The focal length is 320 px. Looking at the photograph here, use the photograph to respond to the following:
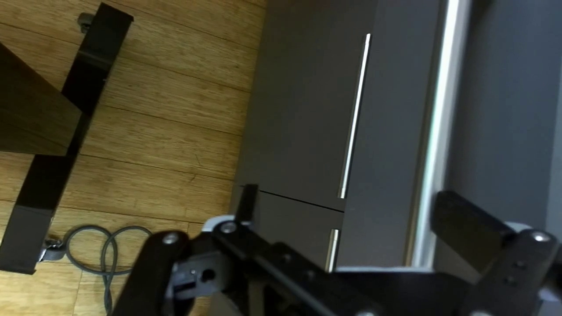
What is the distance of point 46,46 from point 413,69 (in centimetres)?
88.9

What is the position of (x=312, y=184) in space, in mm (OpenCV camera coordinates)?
(41, 35, 444)

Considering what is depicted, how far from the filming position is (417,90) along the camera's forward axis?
23.1 centimetres

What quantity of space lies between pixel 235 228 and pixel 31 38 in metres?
0.936

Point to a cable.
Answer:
[105, 250]

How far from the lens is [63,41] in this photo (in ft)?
2.616

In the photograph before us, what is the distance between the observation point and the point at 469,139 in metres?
0.182

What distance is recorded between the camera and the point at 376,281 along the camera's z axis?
3.54 inches

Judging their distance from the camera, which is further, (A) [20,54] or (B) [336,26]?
(A) [20,54]

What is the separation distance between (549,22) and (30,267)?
87.8cm

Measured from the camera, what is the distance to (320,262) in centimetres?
38.3

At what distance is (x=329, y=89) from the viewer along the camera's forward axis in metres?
0.462

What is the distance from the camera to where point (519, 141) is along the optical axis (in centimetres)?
16.1

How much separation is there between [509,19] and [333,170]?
24.7 cm

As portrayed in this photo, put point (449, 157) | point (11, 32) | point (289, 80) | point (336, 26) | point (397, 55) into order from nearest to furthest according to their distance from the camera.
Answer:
point (449, 157) < point (397, 55) < point (336, 26) < point (289, 80) < point (11, 32)

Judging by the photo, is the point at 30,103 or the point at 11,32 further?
the point at 11,32

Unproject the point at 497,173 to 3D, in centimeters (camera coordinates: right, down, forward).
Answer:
(11.1, 0.7, 16.8)

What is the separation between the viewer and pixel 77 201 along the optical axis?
2.647 ft
